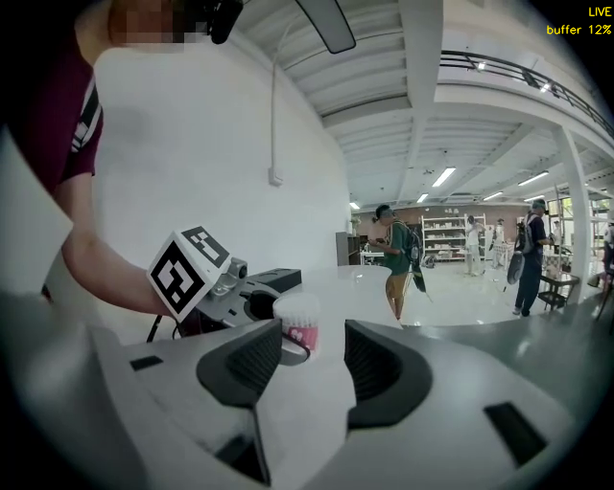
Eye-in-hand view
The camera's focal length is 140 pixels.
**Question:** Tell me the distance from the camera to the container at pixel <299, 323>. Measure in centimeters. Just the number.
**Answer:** 14.4

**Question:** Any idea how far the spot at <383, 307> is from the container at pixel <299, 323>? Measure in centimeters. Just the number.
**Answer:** 36.8

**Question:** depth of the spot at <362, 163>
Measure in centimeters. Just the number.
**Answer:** 274.9

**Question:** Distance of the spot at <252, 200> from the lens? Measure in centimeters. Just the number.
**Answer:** 62.8

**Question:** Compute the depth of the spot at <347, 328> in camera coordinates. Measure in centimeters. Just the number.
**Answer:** 9.8

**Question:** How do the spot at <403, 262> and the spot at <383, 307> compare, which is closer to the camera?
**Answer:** spot at <383, 307>

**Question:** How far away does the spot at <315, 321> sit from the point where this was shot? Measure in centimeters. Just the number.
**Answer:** 15.1

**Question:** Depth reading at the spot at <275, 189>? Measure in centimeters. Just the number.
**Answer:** 77.9

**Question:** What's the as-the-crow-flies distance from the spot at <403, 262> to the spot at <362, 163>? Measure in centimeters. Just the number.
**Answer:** 237.7

